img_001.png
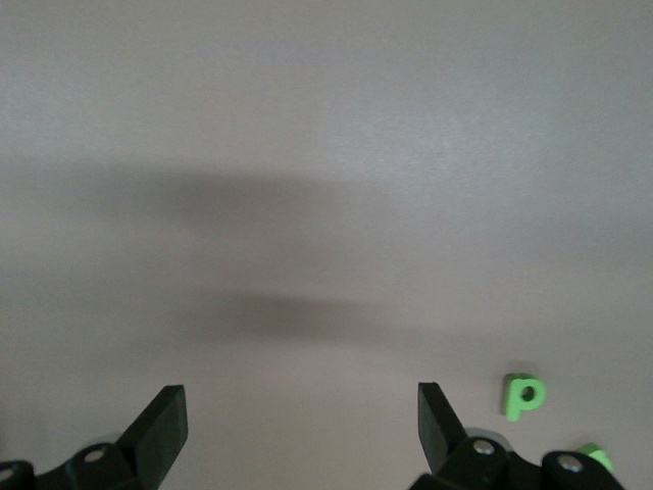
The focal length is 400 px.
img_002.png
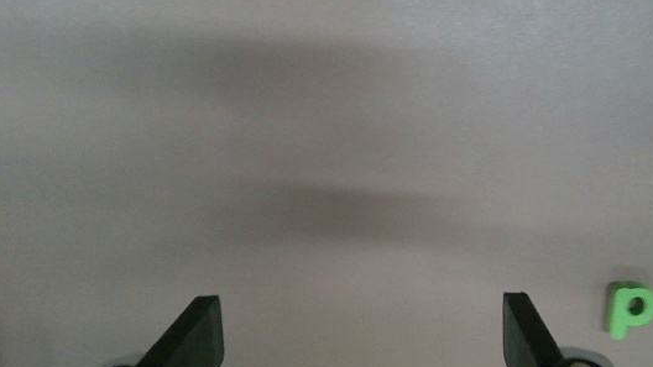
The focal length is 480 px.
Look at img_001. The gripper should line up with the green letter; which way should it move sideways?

right

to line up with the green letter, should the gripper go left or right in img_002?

right

